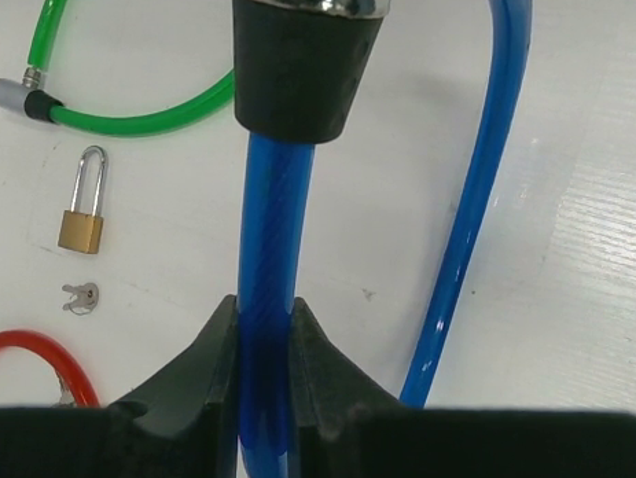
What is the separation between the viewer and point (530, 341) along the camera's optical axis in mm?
255

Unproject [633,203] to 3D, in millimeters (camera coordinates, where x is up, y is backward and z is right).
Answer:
(15, -242, 137)

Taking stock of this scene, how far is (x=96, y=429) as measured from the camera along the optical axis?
0.114 feet

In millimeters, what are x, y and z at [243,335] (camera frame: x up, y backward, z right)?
(-20, -112, -16)

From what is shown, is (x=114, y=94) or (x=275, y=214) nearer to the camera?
(x=275, y=214)

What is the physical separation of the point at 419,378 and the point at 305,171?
0.197 meters

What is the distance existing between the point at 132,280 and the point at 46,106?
141 millimetres

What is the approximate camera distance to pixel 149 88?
1.132ft

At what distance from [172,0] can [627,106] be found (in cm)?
26.8

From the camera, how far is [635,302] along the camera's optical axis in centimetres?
24.0

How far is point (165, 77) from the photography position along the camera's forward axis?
13.40 inches

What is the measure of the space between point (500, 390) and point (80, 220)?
0.277 metres

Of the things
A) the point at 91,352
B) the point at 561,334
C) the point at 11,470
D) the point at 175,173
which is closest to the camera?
the point at 11,470

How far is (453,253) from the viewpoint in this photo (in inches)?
10.37

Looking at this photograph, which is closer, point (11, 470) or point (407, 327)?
point (11, 470)

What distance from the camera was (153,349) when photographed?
13.28 inches

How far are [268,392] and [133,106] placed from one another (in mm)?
288

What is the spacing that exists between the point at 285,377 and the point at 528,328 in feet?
0.580

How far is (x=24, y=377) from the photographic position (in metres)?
0.383

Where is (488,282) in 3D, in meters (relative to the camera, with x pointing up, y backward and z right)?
(-0.021, -0.263, 0.081)

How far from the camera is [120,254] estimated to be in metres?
0.350

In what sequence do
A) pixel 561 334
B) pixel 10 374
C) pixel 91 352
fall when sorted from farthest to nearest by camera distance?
1. pixel 10 374
2. pixel 91 352
3. pixel 561 334

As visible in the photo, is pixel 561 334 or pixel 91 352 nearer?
pixel 561 334
